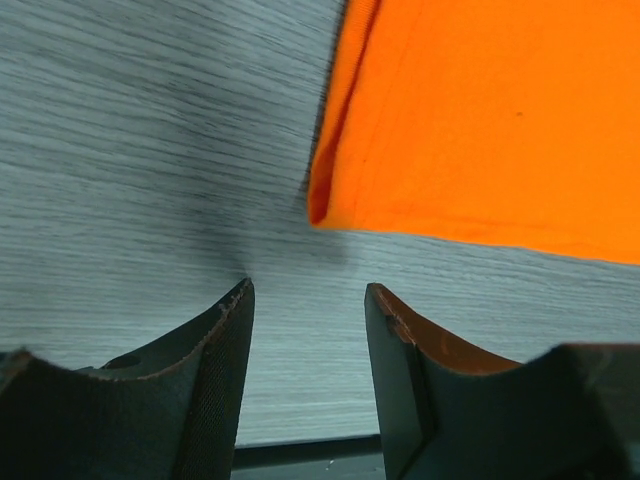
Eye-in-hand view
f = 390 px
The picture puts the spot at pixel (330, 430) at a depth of 8.6 inches.
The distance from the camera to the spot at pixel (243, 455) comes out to 8.1 inches.
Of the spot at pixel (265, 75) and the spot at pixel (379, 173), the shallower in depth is the spot at pixel (265, 75).
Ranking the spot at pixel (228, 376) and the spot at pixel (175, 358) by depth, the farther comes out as the spot at pixel (228, 376).
